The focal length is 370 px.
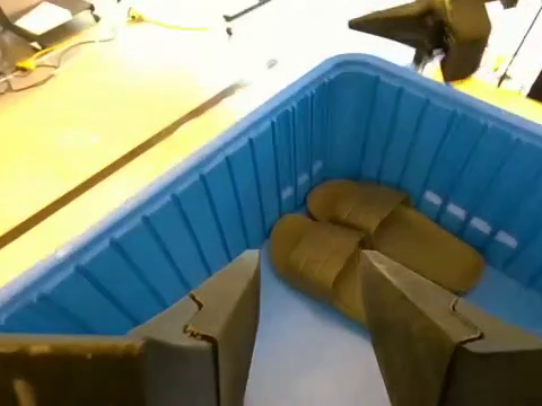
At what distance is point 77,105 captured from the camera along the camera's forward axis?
217.7cm

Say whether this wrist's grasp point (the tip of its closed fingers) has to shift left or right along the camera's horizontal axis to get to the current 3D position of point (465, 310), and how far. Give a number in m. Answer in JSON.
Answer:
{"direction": "right", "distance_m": 0.026}

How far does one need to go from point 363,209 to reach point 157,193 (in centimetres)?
27.3

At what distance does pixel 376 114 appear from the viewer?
467 mm

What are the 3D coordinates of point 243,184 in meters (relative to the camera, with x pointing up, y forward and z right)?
(0.021, 0.413, -0.031)

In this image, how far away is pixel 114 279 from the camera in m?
0.336

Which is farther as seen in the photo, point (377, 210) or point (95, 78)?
point (95, 78)

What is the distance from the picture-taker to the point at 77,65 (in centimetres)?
246.1

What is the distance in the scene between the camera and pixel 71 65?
2463 mm

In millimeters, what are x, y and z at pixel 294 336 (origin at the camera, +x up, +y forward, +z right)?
(-162, 440, 28)

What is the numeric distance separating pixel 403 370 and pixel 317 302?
403mm

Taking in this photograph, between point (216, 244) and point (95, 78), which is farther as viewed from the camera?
point (95, 78)

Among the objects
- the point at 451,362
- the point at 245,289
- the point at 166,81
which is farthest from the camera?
the point at 166,81

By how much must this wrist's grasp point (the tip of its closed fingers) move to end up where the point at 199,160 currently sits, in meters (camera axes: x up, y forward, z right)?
(0.060, 0.239, -0.079)

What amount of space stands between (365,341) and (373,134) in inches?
10.40

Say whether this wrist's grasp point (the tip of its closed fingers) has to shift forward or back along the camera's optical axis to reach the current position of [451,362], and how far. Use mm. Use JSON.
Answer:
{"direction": "back", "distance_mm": 51}

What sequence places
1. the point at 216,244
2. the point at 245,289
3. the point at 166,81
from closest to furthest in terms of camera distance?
the point at 245,289
the point at 216,244
the point at 166,81

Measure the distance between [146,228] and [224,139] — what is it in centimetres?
11.4

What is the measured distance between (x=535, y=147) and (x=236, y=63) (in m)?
2.272

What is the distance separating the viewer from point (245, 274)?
0.088 metres

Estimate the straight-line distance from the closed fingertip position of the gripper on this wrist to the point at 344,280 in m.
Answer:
0.353

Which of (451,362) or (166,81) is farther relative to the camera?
(166,81)

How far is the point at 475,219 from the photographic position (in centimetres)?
45.2

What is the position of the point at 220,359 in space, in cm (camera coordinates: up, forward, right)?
(-2.7, 6.2, -0.9)

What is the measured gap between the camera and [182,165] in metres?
0.344

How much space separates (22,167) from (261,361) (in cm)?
195.2

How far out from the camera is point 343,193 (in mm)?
523
